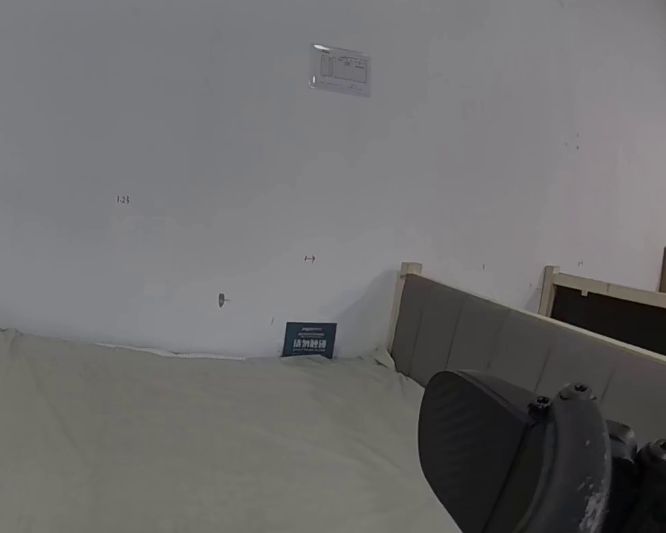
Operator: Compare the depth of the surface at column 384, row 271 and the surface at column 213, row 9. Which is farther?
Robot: The surface at column 384, row 271.
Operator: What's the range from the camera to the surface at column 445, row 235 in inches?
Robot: Around 57.1 in.
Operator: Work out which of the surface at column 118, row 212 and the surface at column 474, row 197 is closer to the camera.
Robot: The surface at column 118, row 212.
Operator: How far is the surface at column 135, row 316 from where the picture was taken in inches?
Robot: Around 43.2 in.
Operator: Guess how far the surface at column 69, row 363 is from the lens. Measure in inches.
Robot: Around 33.1 in.
